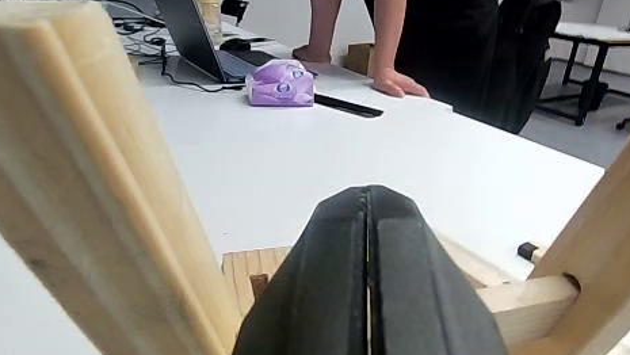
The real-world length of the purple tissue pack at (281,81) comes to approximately 126 mm.
